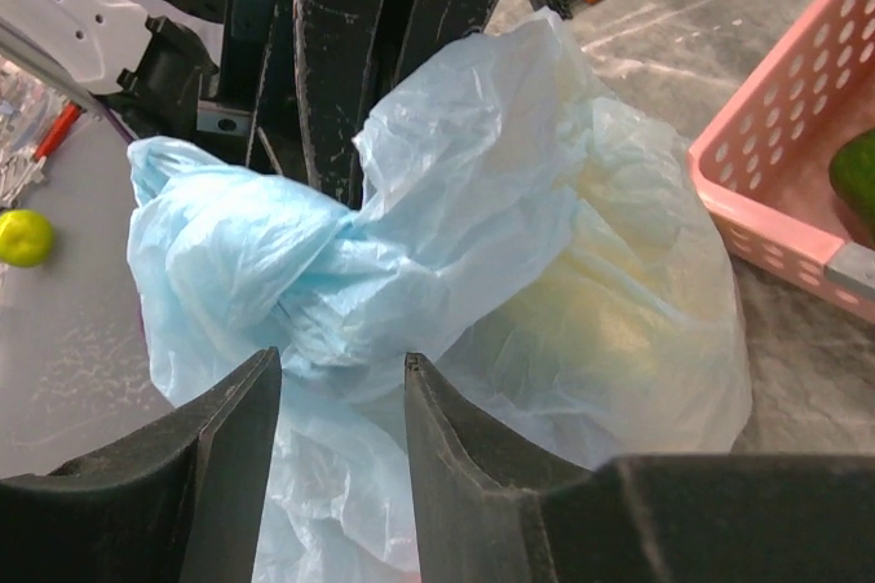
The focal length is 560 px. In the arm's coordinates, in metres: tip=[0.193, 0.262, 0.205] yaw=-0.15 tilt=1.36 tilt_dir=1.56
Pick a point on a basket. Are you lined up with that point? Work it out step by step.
Basket: pixel (816, 95)
Where the gripper would land if lowered straight down: (338, 363)
Error right in the picture ≈ 0.151 m
Error up in the picture ≈ 0.145 m
Picture right, in the arm's axes = (cos(yaw), sin(yaw)) = (cos(-0.15), sin(-0.15)) = (0.989, -0.149)
Picture up, in the arm's axes = (-sin(yaw), cos(yaw)) = (0.149, 0.989)
Move = error right × picture right + error up × picture up = 0.151 × (0.989, -0.149) + 0.145 × (0.149, 0.989) = (0.171, 0.121) m
New position = tip + move = (0.193, 0.262) + (0.171, 0.121) = (0.364, 0.383) m
Length of the move = √(0.171² + 0.121²) = 0.209 m
Lined up (within 0.02 m)? 0.209 ≥ 0.02, so no
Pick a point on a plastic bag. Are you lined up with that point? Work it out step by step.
Plastic bag: pixel (595, 350)
Where the gripper would land if lowered straight down: (338, 363)
Error right in the picture ≈ 0.051 m
Error up in the picture ≈ 0.016 m
Picture right, in the arm's axes = (cos(yaw), sin(yaw)) = (cos(-0.15), sin(-0.15)) = (0.989, -0.149)
Picture up, in the arm's axes = (-sin(yaw), cos(yaw)) = (0.149, 0.989)
Move = error right × picture right + error up × picture up = 0.051 × (0.989, -0.149) + 0.016 × (0.149, 0.989) = (0.053, 0.008) m
New position = tip + move = (0.193, 0.262) + (0.053, 0.008) = (0.246, 0.270) m
Length of the move = √(0.053² + 0.008²) = 0.054 m
Lined up (within 0.02 m)? 0.054 ≥ 0.02, so no
